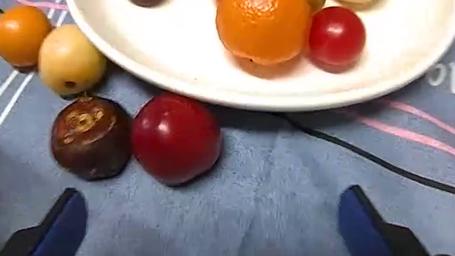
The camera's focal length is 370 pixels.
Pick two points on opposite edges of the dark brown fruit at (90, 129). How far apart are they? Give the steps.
True size ≈ 4.0 cm
Edges: (90, 96), (90, 181)
Size in the image = 181 - 96 = 85 px
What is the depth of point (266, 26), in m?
0.16
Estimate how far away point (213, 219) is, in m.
0.15
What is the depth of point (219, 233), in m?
0.15
